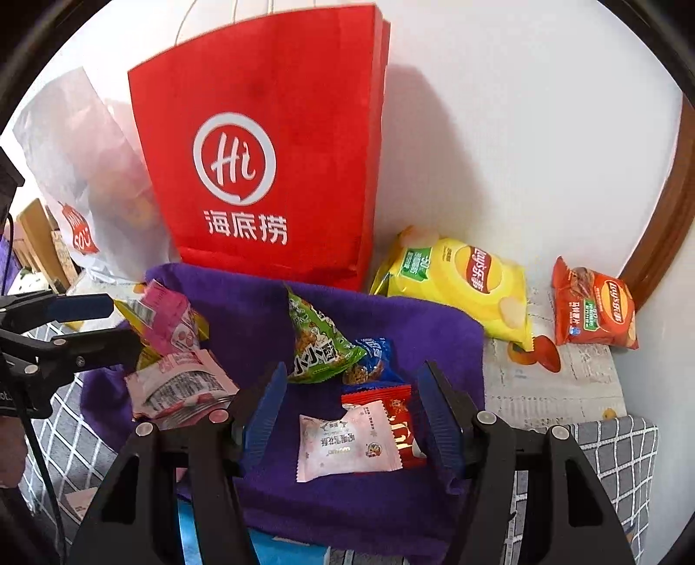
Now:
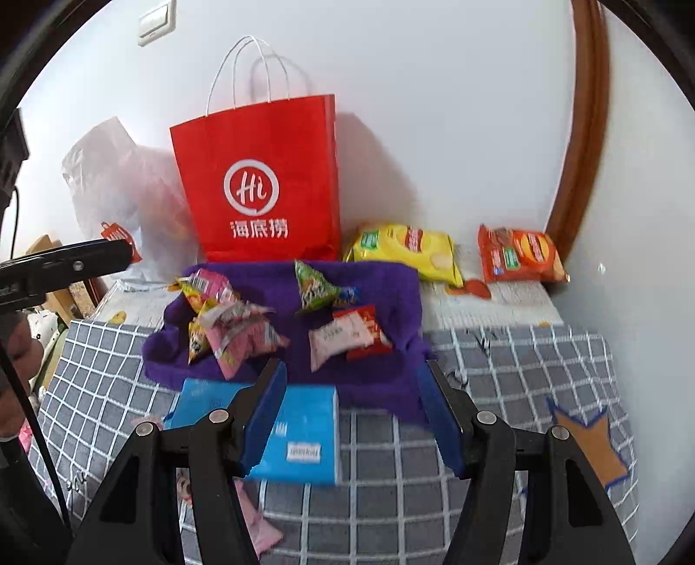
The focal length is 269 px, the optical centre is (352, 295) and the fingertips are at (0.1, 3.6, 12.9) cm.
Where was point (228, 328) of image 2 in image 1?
[166, 413]
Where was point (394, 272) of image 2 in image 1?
[449, 324]
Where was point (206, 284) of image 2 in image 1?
[152, 315]
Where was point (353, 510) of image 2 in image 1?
out of view
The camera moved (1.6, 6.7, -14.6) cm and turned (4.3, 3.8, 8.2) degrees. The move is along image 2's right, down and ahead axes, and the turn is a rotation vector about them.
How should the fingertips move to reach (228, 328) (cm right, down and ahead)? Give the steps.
Same point in image 1: (166, 413)
Lens distortion: too large to triangulate
Estimated depth ≈ 26.4 cm
Right of the camera ≈ -13.3 cm
Down from the camera ≈ 3.5 cm
From the fingertips = (right, down, depth) - fingertips = (-13.3, 3.5, 26.4) - (0.1, 3.6, 12.9) = (-13.4, -0.1, 13.5) cm
Between the fingers? no
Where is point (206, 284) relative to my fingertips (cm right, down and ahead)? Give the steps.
Same point in image 1: (152, 315)
Lens distortion: too large to triangulate
Estimated depth ≈ 30.7 cm
Right of the camera ≈ -18.6 cm
Down from the camera ≈ -1.4 cm
From the fingertips = (right, down, depth) - fingertips = (-18.6, -1.4, 30.7) - (0.1, 3.6, 12.9) = (-18.7, -5.0, 17.8) cm
Between the fingers? no
